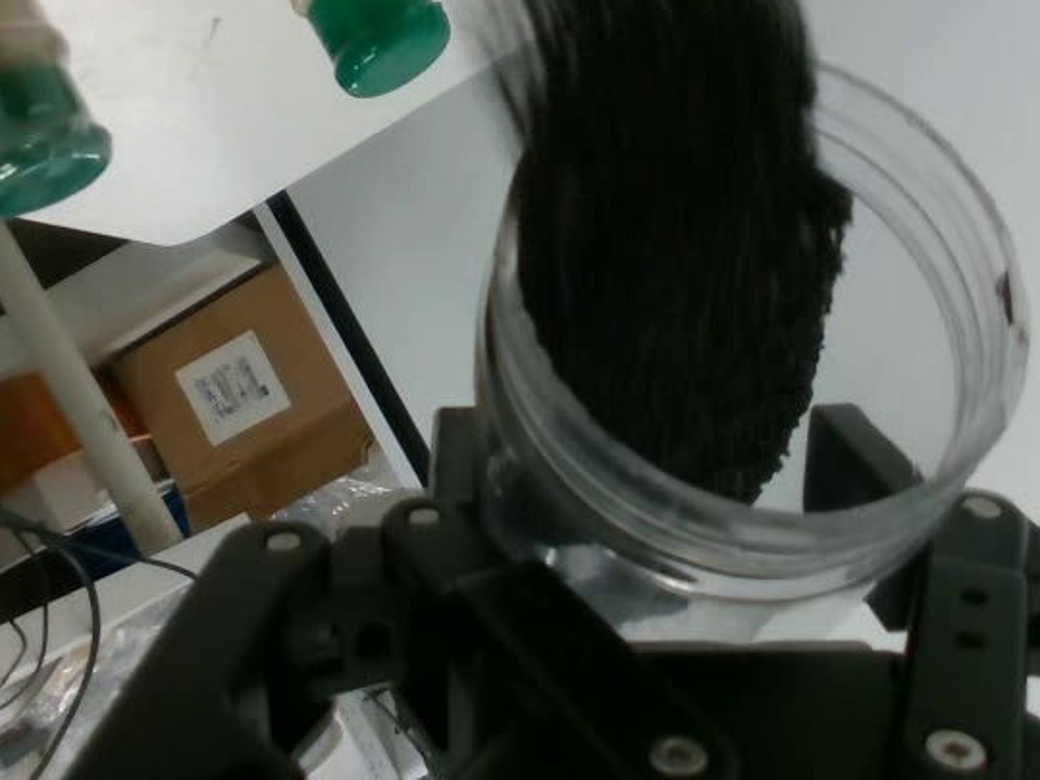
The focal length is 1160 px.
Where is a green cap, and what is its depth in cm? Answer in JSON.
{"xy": [376, 18], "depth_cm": 31.6}
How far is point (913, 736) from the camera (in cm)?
9.6
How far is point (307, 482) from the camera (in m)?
1.302
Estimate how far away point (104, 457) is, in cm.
111.3
